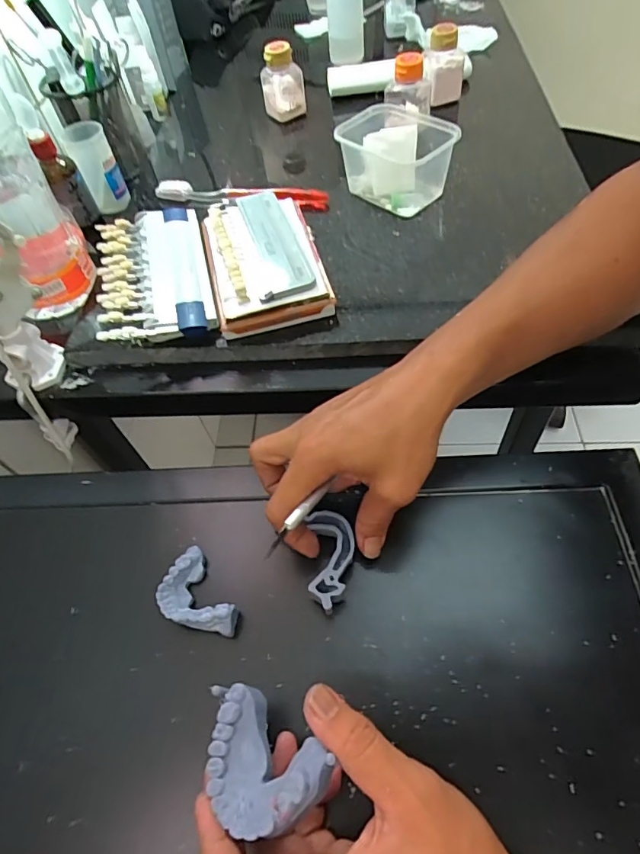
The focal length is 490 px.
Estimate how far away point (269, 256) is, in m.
0.426
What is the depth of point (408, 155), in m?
0.453
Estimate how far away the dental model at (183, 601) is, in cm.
35.1
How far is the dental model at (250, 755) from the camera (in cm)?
25.6
